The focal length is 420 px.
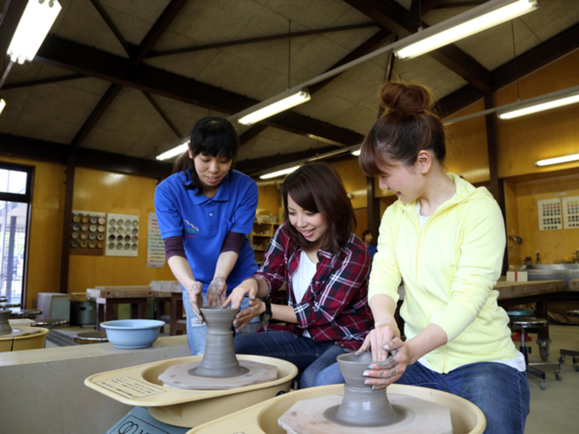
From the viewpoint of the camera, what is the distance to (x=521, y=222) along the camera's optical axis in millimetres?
7981

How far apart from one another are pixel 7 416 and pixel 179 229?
0.94 meters

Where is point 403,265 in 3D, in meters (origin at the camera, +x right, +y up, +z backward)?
(0.37, -0.16, -1.37)

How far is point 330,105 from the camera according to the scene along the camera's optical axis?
25.5 ft

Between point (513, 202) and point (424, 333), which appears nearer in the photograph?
point (424, 333)

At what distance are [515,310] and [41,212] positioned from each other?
827 centimetres

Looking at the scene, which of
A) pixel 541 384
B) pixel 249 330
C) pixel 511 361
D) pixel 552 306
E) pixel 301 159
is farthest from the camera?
pixel 301 159

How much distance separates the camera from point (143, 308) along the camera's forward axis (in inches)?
230

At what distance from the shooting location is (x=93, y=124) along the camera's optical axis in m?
7.56

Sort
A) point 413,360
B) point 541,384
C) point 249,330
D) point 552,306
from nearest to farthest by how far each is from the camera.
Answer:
1. point 413,360
2. point 249,330
3. point 541,384
4. point 552,306

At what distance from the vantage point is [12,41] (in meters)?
3.90

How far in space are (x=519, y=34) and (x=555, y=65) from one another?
3.44ft

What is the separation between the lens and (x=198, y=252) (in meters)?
2.08

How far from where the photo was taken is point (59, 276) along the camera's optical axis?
8.32 meters

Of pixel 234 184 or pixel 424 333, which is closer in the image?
pixel 424 333

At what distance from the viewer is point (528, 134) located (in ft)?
24.3

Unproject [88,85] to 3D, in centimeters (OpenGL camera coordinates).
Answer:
(-315, 207, -670)

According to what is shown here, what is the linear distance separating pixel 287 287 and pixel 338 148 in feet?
24.4

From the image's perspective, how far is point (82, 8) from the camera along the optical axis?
5020mm

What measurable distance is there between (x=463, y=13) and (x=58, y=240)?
8.03 meters

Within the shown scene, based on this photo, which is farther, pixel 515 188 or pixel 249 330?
pixel 515 188

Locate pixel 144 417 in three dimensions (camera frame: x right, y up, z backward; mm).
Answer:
(-409, -565, -1199)

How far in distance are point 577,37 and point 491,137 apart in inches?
79.8
